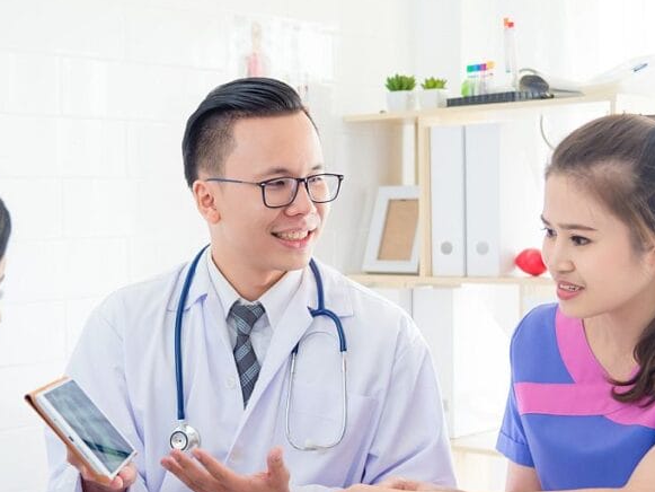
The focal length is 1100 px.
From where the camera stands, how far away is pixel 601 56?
11.6ft

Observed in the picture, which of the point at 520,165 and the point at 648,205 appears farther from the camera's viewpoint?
the point at 520,165

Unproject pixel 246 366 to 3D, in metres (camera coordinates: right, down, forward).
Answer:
(-0.16, 0.24, 2.15)

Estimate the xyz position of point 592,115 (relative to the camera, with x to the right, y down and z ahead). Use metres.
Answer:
(0.82, -0.41, 3.53)

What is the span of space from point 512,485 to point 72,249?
4.58 feet

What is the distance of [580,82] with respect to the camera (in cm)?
340

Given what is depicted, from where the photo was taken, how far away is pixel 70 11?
2884mm

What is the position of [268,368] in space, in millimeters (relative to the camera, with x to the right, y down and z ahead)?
(-112, 233, 2091)

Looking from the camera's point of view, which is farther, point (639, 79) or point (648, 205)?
point (639, 79)

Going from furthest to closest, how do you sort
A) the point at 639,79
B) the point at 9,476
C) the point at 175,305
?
the point at 639,79 > the point at 9,476 > the point at 175,305

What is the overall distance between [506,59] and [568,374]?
170 cm

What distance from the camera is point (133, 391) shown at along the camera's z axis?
2.15 m

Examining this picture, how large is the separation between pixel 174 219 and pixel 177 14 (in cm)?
59

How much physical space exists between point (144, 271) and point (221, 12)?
2.72 feet

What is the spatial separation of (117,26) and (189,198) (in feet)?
1.75

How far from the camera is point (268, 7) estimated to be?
346 cm

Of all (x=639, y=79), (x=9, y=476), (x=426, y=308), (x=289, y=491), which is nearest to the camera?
(x=289, y=491)

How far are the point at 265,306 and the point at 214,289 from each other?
0.11m

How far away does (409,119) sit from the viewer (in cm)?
359

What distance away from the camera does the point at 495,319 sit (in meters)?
3.75

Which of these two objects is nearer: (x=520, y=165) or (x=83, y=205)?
(x=83, y=205)

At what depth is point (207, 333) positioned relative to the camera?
2.17 m

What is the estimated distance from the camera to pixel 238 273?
223cm
